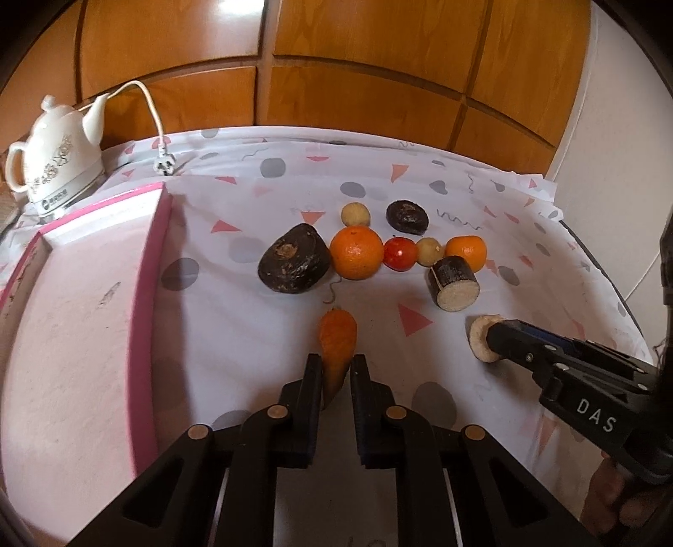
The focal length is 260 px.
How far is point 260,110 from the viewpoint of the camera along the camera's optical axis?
1.133 feet

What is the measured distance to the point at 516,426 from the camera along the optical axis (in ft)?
0.387

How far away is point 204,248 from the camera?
179 millimetres

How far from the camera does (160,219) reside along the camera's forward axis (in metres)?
0.165

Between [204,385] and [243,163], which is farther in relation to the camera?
[243,163]

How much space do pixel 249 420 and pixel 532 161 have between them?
787 mm

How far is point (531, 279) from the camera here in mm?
234

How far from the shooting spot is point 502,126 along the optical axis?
0.399 meters

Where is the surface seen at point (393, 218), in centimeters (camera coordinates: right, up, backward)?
(5.8, 7.3, -24.1)

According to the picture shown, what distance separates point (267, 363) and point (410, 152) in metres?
0.442

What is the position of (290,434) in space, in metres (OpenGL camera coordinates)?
(-0.014, -0.044, -0.071)

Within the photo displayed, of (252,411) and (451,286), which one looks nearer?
(252,411)

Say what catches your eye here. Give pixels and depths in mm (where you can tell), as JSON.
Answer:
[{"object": "carrot", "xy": [336, 341], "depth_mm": 127}, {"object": "pink box", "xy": [84, 316]}]

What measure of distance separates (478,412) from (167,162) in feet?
1.366

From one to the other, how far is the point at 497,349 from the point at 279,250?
151 millimetres

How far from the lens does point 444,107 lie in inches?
14.59

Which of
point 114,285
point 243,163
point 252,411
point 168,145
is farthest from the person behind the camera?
point 168,145

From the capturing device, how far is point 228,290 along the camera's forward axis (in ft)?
0.515
